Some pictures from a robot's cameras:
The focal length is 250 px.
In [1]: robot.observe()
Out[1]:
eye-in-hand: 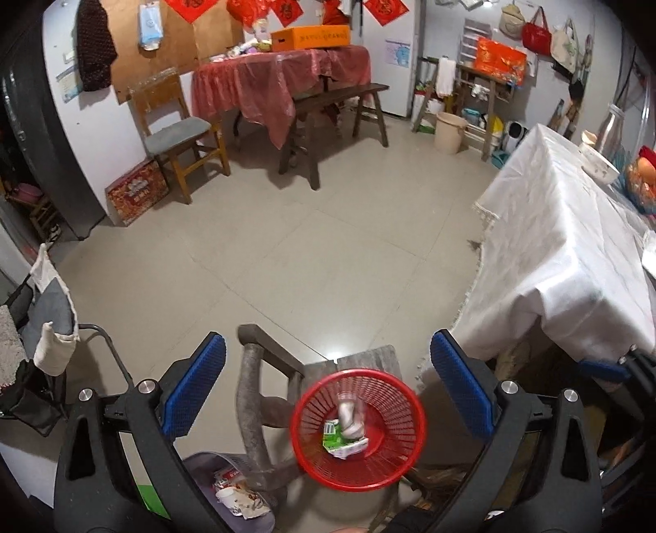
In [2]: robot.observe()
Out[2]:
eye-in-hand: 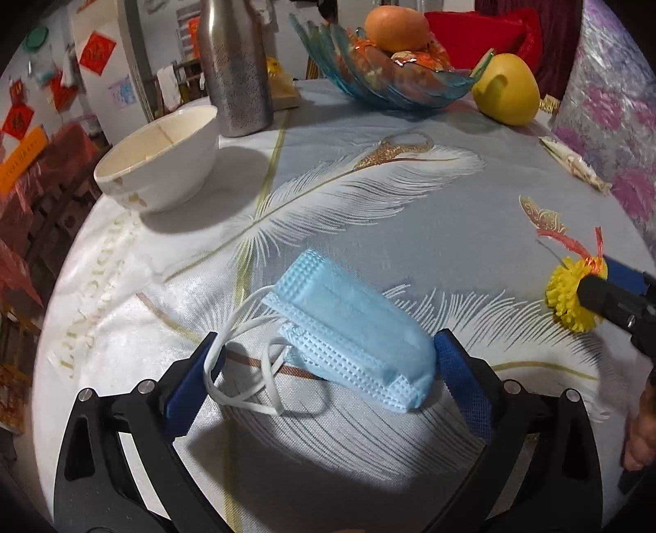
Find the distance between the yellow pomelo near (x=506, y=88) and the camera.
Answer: ~229mm
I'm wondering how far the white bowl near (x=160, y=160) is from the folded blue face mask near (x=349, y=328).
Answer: ~144mm
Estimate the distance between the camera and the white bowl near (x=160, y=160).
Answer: ~121mm
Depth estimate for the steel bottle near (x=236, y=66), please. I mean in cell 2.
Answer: ~183mm
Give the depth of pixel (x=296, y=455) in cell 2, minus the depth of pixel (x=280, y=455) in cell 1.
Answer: -491mm
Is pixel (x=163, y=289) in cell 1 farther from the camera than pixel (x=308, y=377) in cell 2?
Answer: Yes
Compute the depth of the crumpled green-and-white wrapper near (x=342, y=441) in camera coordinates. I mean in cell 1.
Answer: ~398mm
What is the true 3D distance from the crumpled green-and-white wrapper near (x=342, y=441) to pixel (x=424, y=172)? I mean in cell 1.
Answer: ~1533mm
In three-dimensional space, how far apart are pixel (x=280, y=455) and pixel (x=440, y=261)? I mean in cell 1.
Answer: ~958mm
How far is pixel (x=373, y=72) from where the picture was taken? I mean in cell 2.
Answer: ~226mm
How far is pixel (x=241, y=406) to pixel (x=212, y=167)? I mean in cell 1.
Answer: ~1703mm
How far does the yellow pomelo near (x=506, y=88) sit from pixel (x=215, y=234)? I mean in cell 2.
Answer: ~410mm
